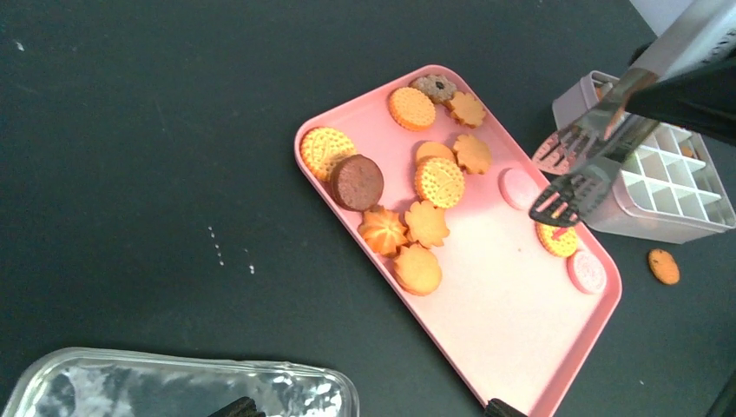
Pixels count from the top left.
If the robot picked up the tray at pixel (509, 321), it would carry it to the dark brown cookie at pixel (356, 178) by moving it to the left in the frame.
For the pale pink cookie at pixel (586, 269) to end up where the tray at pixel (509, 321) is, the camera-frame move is 0.09 m left, 0.04 m down and 0.05 m back.
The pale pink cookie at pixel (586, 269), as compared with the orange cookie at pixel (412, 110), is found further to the right in the image.
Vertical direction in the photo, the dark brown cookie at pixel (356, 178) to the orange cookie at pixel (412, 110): up.
